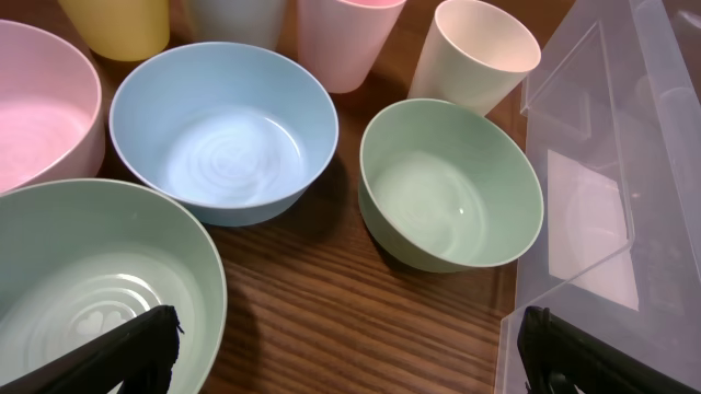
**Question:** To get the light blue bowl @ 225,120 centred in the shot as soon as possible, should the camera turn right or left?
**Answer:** Left

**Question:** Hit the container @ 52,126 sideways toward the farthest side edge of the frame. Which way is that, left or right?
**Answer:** Right

